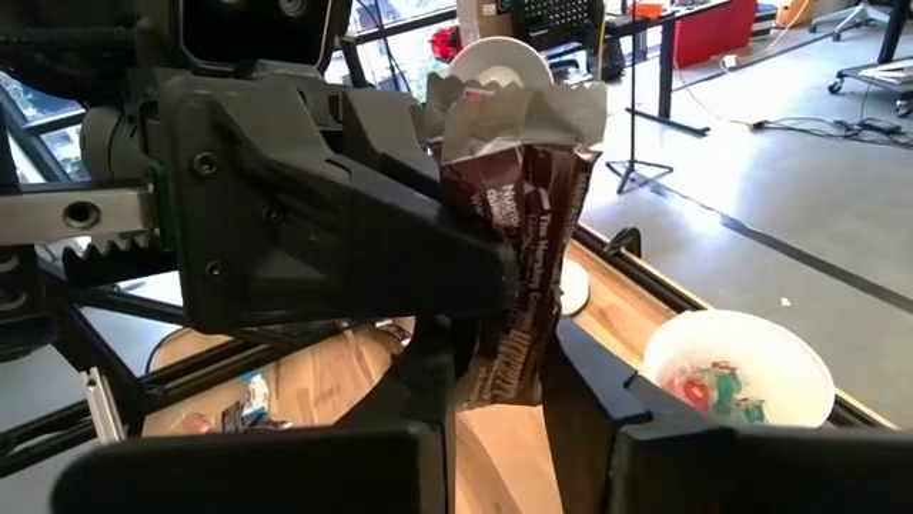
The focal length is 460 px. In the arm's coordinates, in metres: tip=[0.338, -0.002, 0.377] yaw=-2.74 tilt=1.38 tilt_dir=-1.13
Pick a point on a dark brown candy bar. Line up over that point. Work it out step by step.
Dark brown candy bar: at (537, 246)
Going straight down, the gripper lands at: (509, 336)
Error right in the picture: about 0.009 m
Error up in the picture: about -0.008 m (as if seen from straight overhead; perspective puts the point's pixel above the landing spot)
Picture right, in the arm's axes = (cos(yaw), sin(yaw)) = (cos(-2.74), sin(-2.74)) = (-0.920, -0.391)
Picture up, in the arm's axes = (-sin(yaw), cos(yaw)) = (0.391, -0.920)
Move = error right * picture right + error up * picture up = 0.009 * (-0.920, -0.391) + (-0.008) * (0.391, -0.920) = (-0.011, 0.004) m
New position = tip + move = (0.338, -0.002) + (-0.011, 0.004) = (0.327, 0.002) m
Distance to move = sqrt((-0.011)^2 + 0.004^2) = 0.012 m
Lined up before moving (within 0.02 m)? 0.012 < 0.02, so yes
